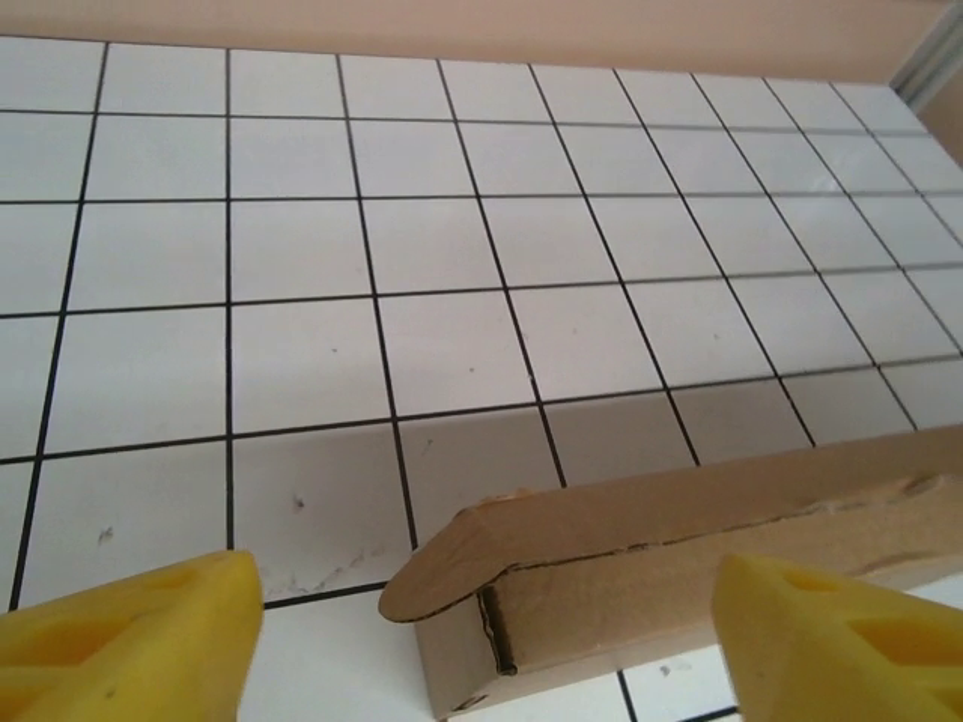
**Question:** Looking down from my wrist, is the box at column 679, row 519 off to my left? Format: JSON
**Answer:** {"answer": false}

**Question:** If we only count the gripper's forward direction, how far is the box at column 679, row 519 from the fingertips, in inches? Format: JSON
**Answer:** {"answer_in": 2.9}

